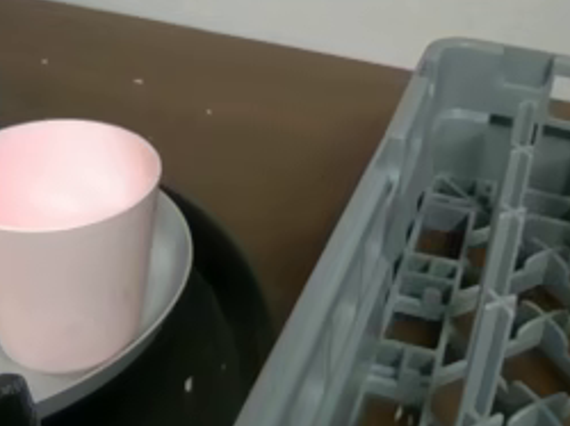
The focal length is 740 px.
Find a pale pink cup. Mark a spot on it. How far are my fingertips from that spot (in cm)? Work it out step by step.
Where the fingertips would meet: pixel (386, 417), depth ≈ 9.5 cm
Pale pink cup: pixel (46, 185), depth ≈ 31.4 cm
Ahead = object depth − fingertip depth = 31.4 − 9.5 = 21.9 cm
Right of the fingertips ≈ -14.5 cm
Down from the fingertips ≈ -1.8 cm
Straight-line distance = √(ahead² + right² + down²) = √(21.9² + (-14.5)² + (-1.8)²) = 26.3 cm
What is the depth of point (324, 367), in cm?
22.6
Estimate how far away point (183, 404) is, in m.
0.30
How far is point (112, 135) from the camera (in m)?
0.31
